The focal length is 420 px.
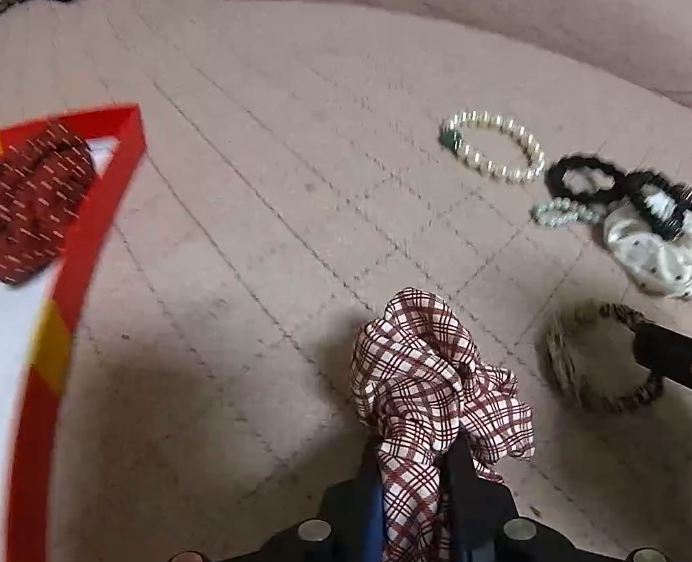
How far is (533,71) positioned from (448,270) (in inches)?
11.78

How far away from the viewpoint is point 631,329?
0.590 ft

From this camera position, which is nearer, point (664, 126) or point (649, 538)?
point (649, 538)

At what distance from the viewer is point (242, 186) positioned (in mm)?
209

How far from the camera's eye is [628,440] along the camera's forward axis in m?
0.145

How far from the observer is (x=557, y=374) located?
16.1 cm

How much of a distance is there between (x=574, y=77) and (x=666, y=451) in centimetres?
40.0

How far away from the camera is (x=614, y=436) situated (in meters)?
0.145

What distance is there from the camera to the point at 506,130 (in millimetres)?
271

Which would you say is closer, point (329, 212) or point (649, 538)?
point (649, 538)

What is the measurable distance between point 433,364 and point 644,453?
0.118 meters

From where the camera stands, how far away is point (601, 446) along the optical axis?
0.142 meters

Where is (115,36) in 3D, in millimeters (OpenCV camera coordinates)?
(-244, -253, 330)

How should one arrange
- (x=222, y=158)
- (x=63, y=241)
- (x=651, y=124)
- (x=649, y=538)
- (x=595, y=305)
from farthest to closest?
(x=651, y=124), (x=222, y=158), (x=595, y=305), (x=63, y=241), (x=649, y=538)

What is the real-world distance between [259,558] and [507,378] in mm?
91

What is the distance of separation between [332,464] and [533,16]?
1.793ft

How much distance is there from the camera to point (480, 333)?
0.563ft

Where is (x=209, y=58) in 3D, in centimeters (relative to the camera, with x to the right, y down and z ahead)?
(-11.6, -18.1, 29.6)

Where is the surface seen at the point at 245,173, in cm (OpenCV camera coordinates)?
(-5.4, -5.7, 21.5)

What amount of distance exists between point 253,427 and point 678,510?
186 mm

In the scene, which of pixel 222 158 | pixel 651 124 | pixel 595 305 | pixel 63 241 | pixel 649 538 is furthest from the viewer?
pixel 651 124

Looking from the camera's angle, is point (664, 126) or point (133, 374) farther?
point (664, 126)

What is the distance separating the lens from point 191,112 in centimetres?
24.7
